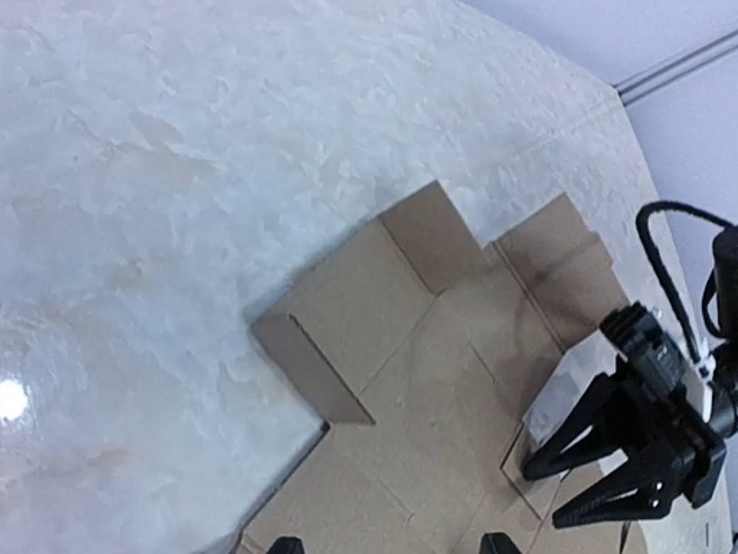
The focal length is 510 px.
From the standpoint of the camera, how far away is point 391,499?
23.6 centimetres

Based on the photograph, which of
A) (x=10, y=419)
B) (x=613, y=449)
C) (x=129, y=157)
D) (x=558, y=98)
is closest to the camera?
(x=10, y=419)

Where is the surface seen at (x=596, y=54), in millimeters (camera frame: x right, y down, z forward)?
(311, -313, 613)

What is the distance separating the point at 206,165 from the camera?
23.2 centimetres

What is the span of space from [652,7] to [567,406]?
1.670ft

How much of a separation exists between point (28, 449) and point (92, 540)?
4.1cm

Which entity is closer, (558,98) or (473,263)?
(473,263)

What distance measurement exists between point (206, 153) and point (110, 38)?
8.3 centimetres

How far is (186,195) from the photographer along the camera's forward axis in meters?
0.221

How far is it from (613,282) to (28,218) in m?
0.342

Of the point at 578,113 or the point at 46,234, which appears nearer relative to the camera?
the point at 46,234

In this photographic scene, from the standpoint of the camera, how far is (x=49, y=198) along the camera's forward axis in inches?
7.15

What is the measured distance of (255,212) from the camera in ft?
0.790

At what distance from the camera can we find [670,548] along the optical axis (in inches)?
15.81

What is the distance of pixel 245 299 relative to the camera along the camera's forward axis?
0.224 metres

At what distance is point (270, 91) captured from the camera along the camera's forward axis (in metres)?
0.269

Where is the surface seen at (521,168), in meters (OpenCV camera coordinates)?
(0.126, -0.091, 0.405)

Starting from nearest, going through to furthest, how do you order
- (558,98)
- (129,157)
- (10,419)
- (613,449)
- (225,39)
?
(10,419)
(129,157)
(225,39)
(613,449)
(558,98)

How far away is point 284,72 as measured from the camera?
27.9 cm

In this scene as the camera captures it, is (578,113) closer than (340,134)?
No

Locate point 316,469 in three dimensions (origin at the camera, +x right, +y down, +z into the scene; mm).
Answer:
(-24, 86, 218)

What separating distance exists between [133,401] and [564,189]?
1.310 feet

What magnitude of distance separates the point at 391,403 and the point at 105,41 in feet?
0.772
